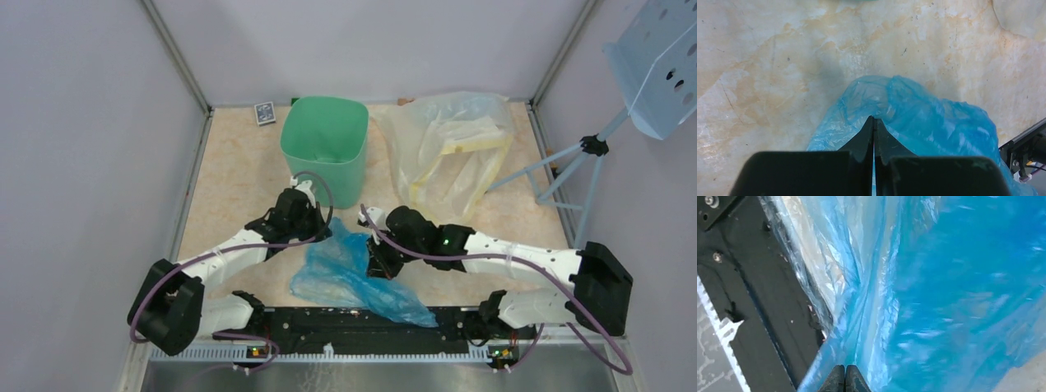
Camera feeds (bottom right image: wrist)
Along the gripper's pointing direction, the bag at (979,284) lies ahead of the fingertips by sixty-eight millimetres.
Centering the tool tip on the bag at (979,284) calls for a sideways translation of eighty-four millimetres right.
